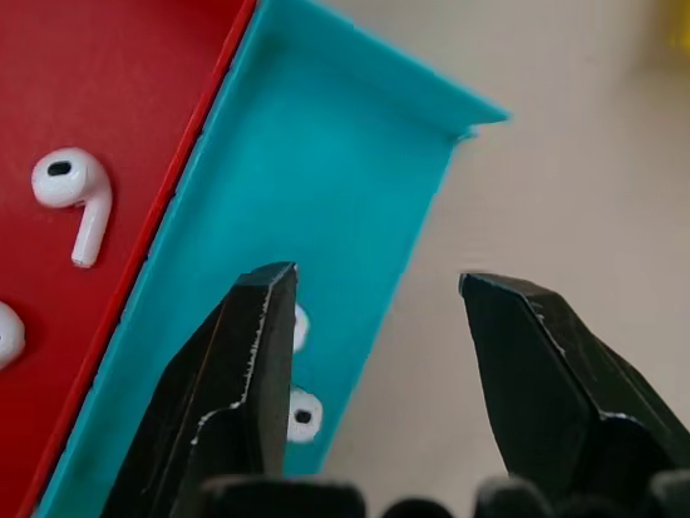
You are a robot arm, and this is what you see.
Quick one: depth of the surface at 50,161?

137 millimetres

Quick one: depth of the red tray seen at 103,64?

142 millimetres

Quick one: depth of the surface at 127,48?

143 millimetres

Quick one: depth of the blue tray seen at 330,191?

165 millimetres

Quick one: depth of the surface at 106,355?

135 millimetres

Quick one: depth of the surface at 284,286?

92 millimetres

